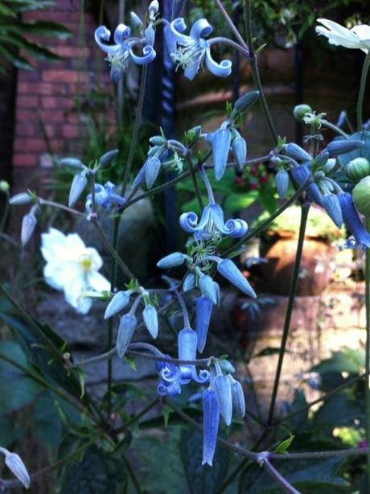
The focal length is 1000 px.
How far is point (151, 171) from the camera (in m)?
0.544
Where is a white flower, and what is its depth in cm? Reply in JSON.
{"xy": [72, 268], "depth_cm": 71.1}
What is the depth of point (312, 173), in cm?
52.9
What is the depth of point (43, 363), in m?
0.667
